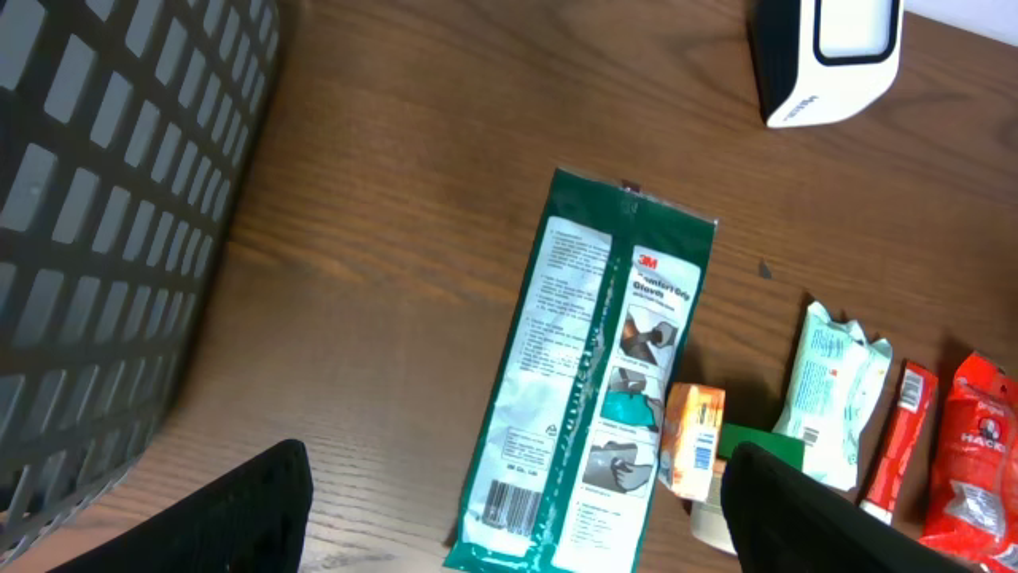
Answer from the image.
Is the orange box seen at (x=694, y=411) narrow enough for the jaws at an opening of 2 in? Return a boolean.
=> true
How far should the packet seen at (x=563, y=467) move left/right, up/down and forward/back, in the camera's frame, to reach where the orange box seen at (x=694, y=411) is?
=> right by 3.4 in; up by 1.7 in; back by 0.6 in
